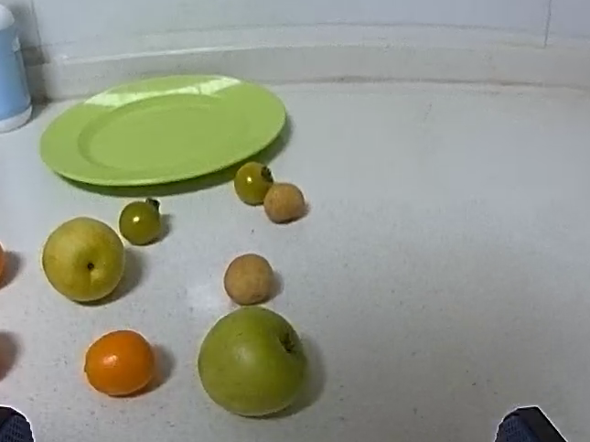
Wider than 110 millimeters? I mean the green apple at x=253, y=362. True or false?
False.
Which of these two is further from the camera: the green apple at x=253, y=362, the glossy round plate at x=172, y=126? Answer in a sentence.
The glossy round plate sits farther back.
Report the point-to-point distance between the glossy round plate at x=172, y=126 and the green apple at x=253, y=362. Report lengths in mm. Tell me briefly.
~333 millimeters
